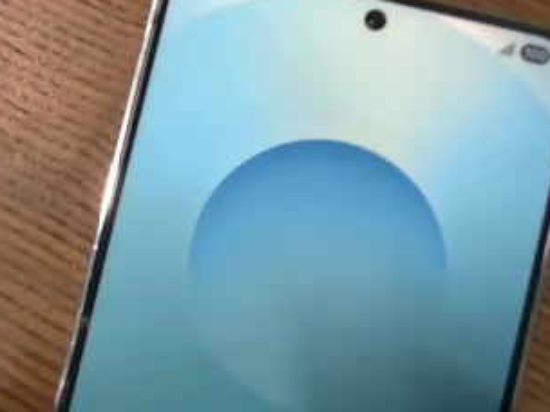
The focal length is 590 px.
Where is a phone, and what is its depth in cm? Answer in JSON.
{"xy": [335, 190], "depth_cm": 9.9}
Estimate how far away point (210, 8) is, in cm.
10.2
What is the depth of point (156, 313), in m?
0.099
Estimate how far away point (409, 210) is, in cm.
9.9
